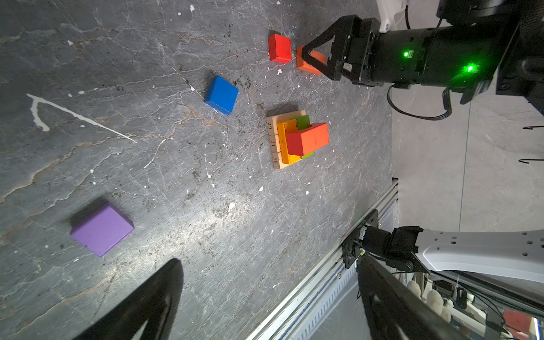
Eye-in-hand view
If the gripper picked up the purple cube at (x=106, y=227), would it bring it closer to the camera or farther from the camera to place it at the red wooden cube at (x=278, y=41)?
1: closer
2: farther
2

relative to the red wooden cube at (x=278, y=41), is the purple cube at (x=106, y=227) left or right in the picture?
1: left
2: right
1

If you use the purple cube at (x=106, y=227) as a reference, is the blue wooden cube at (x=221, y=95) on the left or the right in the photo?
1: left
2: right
2

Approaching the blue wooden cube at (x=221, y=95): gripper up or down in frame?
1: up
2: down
1

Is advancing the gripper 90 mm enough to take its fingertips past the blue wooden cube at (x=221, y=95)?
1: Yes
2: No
2

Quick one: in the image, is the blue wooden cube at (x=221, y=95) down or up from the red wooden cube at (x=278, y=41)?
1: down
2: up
1

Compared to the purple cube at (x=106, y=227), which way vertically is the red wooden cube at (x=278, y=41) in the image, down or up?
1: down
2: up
2

